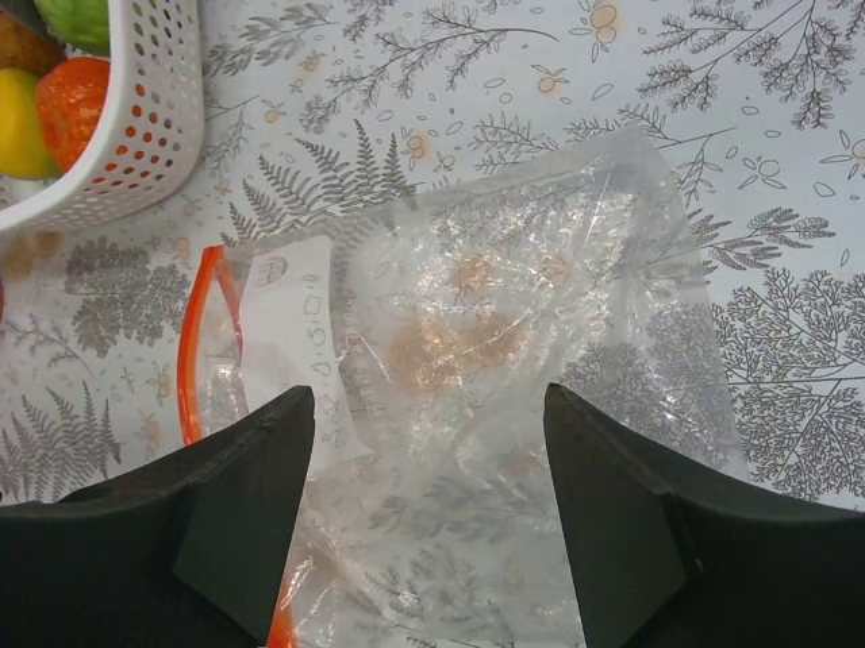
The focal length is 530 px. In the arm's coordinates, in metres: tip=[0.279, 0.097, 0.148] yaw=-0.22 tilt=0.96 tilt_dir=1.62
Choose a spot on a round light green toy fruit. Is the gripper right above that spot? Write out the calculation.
Round light green toy fruit: pixel (79, 20)
Where the gripper would land: (526, 374)
Offset right in the image ≈ -0.260 m
Offset up in the image ≈ 0.213 m
Image right, in the arm's axes = (cos(yaw), sin(yaw)) = (cos(-0.22), sin(-0.22)) = (0.976, -0.218)
Image up, in the arm's axes = (-sin(yaw), cos(yaw)) = (0.218, 0.976)
Move = offset right * image right + offset up * image up = -0.260 * (0.976, -0.218) + 0.213 * (0.218, 0.976) = (-0.207, 0.265) m
Target = tip + move = (0.279, 0.097) + (-0.207, 0.265) = (0.072, 0.362) m
Distance to move = sqrt((-0.207)^2 + 0.265^2) = 0.336 m
Lined up (within 0.02 m)? 0.336 >= 0.02, so no
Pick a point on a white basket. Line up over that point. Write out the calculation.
White basket: pixel (139, 155)
Where the gripper would land: (526, 374)
Offset right in the image ≈ -0.214 m
Offset up in the image ≈ 0.125 m
Image right, in the arm's axes = (cos(yaw), sin(yaw)) = (cos(-0.22), sin(-0.22)) = (0.976, -0.218)
Image up, in the arm's axes = (-sin(yaw), cos(yaw)) = (0.218, 0.976)
Move = offset right * image right + offset up * image up = -0.214 * (0.976, -0.218) + 0.125 * (0.218, 0.976) = (-0.182, 0.169) m
Target = tip + move = (0.279, 0.097) + (-0.182, 0.169) = (0.097, 0.266) m
Distance to move = sqrt((-0.182)^2 + 0.169^2) = 0.248 m
Lined up before moving (within 0.02 m)? 0.248 >= 0.02, so no
